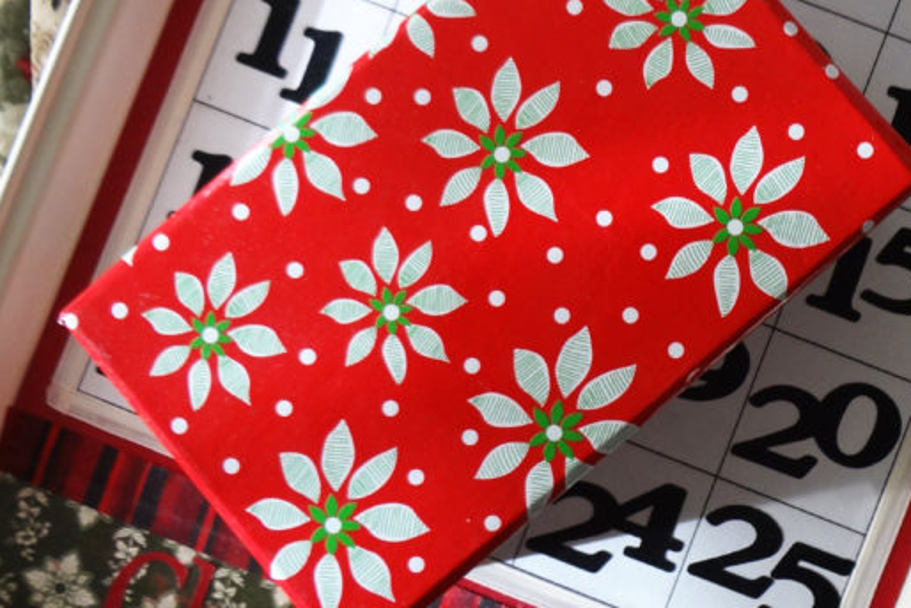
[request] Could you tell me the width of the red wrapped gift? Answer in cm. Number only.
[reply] 9.9
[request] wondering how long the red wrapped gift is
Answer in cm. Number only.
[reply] 16.5
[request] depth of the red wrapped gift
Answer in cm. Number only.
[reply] 40.7
